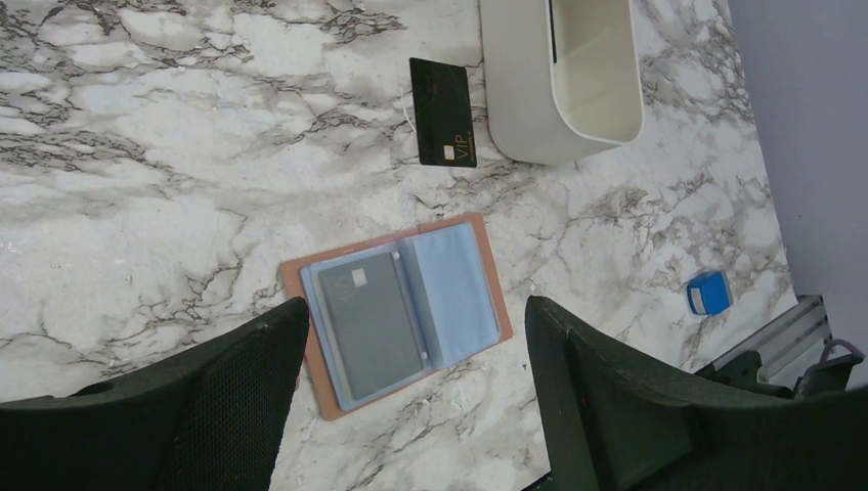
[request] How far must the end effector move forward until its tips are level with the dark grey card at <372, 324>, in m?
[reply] 0.068 meters
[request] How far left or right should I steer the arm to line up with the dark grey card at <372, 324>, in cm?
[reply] left: 3.6 centimeters
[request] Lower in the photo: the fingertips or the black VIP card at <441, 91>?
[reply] the fingertips
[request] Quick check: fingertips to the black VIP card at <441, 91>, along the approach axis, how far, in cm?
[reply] 24.2 centimeters
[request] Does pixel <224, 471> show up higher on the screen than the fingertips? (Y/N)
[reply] N
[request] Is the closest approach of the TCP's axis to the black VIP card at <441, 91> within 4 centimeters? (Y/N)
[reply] N
